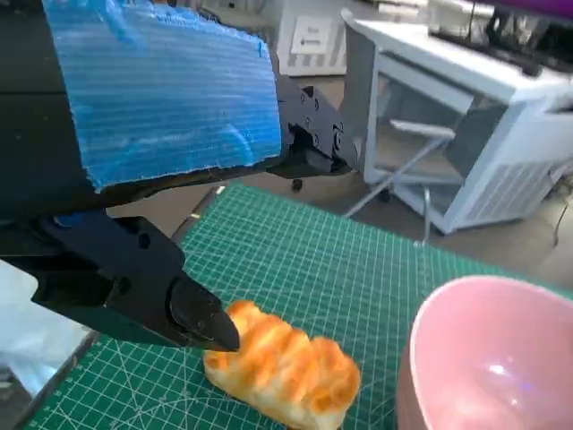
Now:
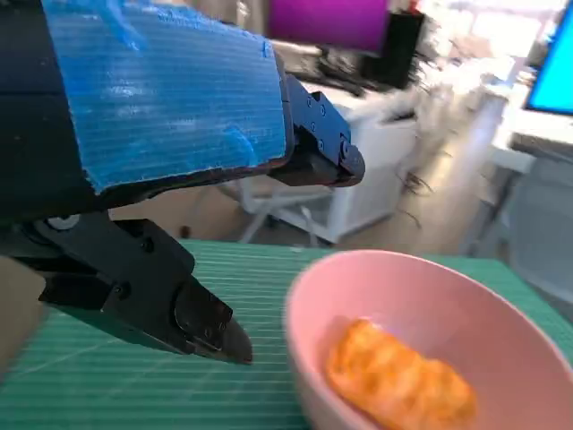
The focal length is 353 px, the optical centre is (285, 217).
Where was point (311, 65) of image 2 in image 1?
[479, 29]
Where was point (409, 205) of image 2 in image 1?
[551, 214]
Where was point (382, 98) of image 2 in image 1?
[558, 81]
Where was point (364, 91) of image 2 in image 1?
[542, 70]
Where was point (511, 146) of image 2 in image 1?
out of view
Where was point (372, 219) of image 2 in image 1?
[499, 220]
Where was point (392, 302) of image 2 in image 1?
[526, 347]
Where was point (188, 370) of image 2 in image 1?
hidden
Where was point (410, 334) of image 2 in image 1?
[538, 392]
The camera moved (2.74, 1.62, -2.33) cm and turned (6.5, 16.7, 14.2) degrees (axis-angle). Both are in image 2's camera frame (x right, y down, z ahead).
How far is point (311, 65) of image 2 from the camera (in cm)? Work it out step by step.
Match in image 1: (479, 29)
Lens distortion: small
With the camera's turn undone = (479, 29) rotated by (-6.5, -16.7, -14.2) degrees = (316, 67)
Disparity in x = 316 - 311 = 5 px, too small to triangulate
Estimated depth: about 168.3 cm
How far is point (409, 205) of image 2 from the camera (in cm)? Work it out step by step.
Match in image 1: (551, 214)
Lens distortion: small
With the camera's turn undone = (551, 214) rotated by (-6.5, -16.7, -14.2) degrees = (413, 208)
Disparity in x = 413 - 409 = 4 px, too small to triangulate
Estimated depth: about 215.9 cm
